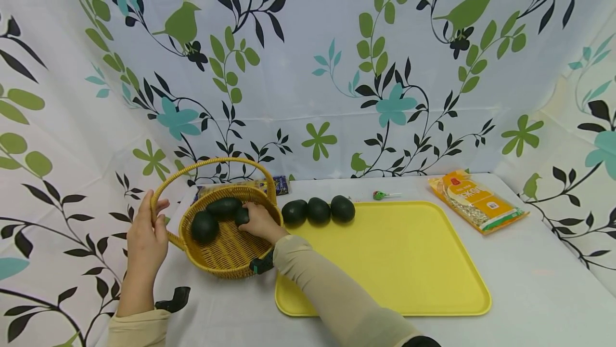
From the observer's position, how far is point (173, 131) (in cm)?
62.6

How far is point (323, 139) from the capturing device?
2.181 feet

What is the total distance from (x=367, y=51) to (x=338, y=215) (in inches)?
17.18

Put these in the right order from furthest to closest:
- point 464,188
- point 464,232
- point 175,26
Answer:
point 464,188 > point 464,232 > point 175,26

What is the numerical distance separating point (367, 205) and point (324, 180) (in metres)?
0.186

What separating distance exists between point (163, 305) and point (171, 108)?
48.1 centimetres

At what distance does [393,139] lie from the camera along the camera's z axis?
2.229 ft

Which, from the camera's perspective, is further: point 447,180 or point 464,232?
point 447,180

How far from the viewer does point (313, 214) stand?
2.014 ft

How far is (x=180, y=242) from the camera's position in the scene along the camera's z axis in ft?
1.654

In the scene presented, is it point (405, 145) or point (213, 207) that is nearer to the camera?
point (213, 207)

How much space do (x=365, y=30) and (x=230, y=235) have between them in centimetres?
62.4

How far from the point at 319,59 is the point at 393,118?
10.31 inches

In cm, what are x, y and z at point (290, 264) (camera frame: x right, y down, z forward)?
(-3.9, 17.9, 40.9)

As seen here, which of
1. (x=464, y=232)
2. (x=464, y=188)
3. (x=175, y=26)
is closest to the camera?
(x=175, y=26)

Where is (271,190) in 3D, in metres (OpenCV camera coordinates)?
(-0.099, 0.046, 0.560)

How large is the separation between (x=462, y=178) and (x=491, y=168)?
146 mm

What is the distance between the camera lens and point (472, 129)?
65.6 cm

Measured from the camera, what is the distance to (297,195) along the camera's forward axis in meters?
0.724

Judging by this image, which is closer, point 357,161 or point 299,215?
point 299,215

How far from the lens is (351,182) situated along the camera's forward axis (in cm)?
76.6

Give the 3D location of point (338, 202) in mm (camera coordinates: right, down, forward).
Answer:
(71, 86, 616)

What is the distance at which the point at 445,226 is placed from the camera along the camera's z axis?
58.5 centimetres
